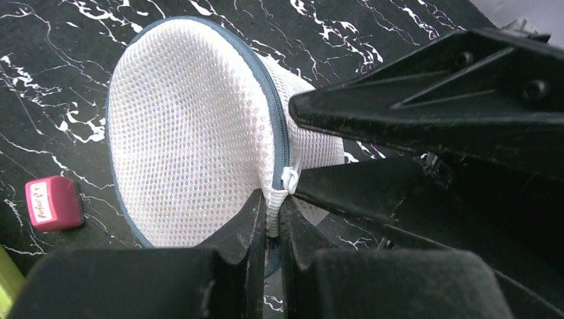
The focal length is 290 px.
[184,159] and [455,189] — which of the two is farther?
[184,159]

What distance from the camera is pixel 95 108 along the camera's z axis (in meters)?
0.280

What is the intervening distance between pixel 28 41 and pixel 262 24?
24.0cm

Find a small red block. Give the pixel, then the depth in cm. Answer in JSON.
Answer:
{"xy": [54, 203], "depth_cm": 21.3}

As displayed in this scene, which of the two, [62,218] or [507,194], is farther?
[62,218]

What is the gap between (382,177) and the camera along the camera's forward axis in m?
0.130

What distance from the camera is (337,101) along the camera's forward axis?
0.108 meters

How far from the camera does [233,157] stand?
0.156 m

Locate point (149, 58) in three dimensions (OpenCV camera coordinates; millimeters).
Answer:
(-74, -60, 167)

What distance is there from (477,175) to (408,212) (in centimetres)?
3.9

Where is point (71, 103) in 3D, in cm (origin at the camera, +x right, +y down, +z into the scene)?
(-19.9, -5.7, 27.5)

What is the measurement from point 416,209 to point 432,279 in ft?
0.309

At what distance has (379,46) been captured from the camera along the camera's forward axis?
39.6 centimetres

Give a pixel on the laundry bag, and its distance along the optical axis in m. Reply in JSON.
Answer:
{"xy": [193, 126], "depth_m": 0.172}

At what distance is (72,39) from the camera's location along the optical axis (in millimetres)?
286

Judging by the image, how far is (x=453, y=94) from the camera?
4.06 inches

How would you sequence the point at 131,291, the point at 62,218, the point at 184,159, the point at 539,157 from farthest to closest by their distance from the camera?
the point at 62,218 → the point at 184,159 → the point at 539,157 → the point at 131,291

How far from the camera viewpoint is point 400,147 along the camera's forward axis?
99mm

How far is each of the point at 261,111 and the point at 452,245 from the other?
0.090 m
